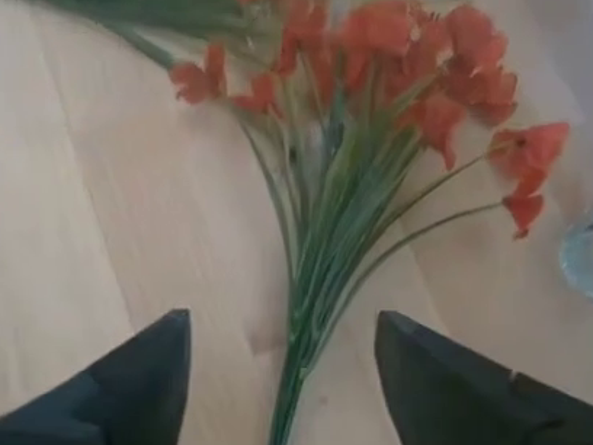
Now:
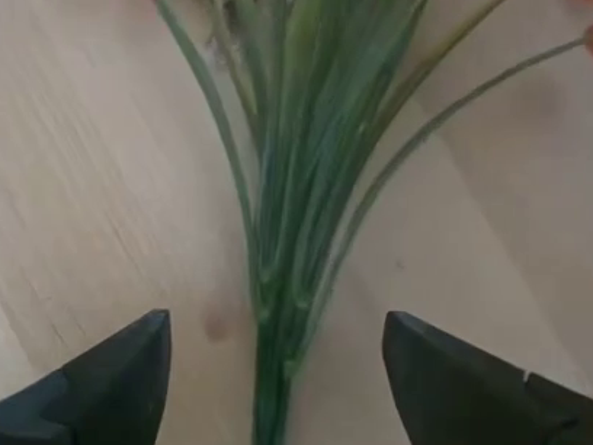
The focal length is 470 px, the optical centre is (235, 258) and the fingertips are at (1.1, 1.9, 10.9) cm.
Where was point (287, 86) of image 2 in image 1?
[321, 204]
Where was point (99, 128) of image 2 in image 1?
[203, 213]
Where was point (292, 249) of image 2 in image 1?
[314, 301]
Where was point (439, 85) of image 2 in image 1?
[414, 215]
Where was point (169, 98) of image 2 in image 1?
[249, 200]
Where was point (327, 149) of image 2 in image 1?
[341, 249]
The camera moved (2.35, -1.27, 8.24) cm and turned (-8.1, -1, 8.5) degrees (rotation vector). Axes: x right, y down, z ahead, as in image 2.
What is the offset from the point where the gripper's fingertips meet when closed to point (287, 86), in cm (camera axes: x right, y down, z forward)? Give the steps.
Match in image 1: (321, 204)
Lens distortion: small
Corrected for the turn = (321, 204) rotated by (8.1, 1, -8.5) degrees = (318, 122)
Shift in y = 122 - 86 = 36 px
Pixels from centre = 122 - 258 = -136 px
Depth = (focal length * move down - pixels from centre * move ahead) / shift = (470 * (-1.27) - (-136) * 8.24) / 36 = (-596.9 - (-1120.64)) / 36 = 523.74 / 36 = 14.5 cm
Right of the camera = (x - centre x) * depth / focal length = (287 - 235) * 14.5 / 470 = 1.6 cm
Down from the camera = (y - centre y) * depth / focal length = (86 - 258) * 14.5 / 470 = -5.3 cm
Offset = (right, down, depth) - fingertips = (1.6, -5.3, 14.5) - (1.1, 1.9, 10.9) = (0.5, -7.2, 3.6) cm
If I closed now, would that point be between the fingertips? no
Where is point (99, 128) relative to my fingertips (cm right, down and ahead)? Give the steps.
Match in image 1: (203, 213)
Lens distortion: small
Corrected for the turn = (203, 213) rotated by (8.1, 1, -8.5) degrees = (199, 150)
Shift in x = 199 - 99 = 100 px
Pixels from centre = 199 - 235 = -36 px
Depth = (focal length * move right - pixels from centre * move ahead) / shift = (470 * 2.35 - (-36) * 8.24) / 100 = (1104.5 - (-296.64)) / 100 = 1401.14 / 100 = 14.0 cm
Right of the camera = (x - centre x) * depth / focal length = (99 - 235) * 14.0 / 470 = -4.1 cm
Down from the camera = (y - centre y) * depth / focal length = (128 - 258) * 14.0 / 470 = -3.9 cm
Offset = (right, down, depth) - fingertips = (-4.1, -3.9, 14.0) - (1.1, 1.9, 10.9) = (-5.2, -5.8, 3.1) cm
If I closed now, would that point be between the fingertips? no
